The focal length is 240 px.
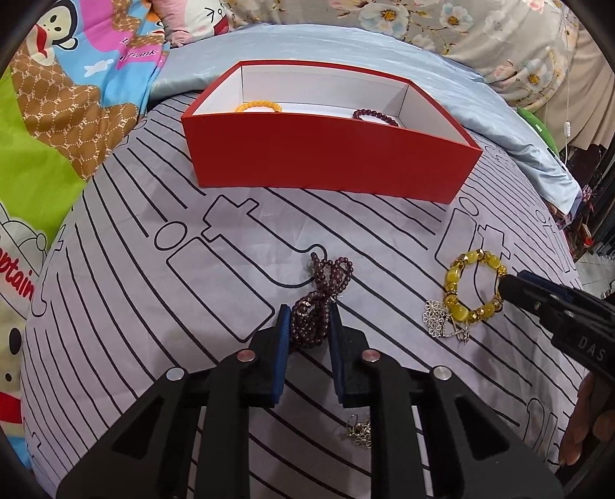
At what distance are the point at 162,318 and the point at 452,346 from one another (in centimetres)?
18.3

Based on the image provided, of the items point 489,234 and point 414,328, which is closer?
point 414,328

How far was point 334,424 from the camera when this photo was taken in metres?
0.098

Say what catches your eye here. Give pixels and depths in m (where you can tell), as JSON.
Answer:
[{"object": "open red box", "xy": [326, 161], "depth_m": 0.158}, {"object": "orange bead bracelet", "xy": [258, 106]}, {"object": "purple bead strand", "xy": [319, 303]}, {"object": "dark red bead bracelet", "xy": [375, 114]}, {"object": "small metal ornament", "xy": [359, 432], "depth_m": 0.095}]

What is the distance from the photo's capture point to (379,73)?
0.233 metres

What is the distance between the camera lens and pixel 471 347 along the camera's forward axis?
0.407 feet

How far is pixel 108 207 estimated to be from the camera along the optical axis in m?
0.154

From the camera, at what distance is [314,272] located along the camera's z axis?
141 mm

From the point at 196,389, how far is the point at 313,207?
0.140 m

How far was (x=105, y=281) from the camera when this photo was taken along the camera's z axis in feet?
0.398

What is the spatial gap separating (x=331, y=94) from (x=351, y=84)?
31mm

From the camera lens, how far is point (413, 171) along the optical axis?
16.2 cm

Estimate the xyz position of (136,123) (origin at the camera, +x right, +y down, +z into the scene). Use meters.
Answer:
(-0.270, -0.198, 0.260)

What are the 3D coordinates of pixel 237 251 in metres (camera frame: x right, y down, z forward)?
(-0.045, 0.001, 0.147)

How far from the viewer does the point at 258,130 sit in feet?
0.441

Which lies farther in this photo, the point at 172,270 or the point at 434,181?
the point at 434,181

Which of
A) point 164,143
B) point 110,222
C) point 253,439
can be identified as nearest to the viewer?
point 253,439

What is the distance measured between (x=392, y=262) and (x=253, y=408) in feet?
0.409
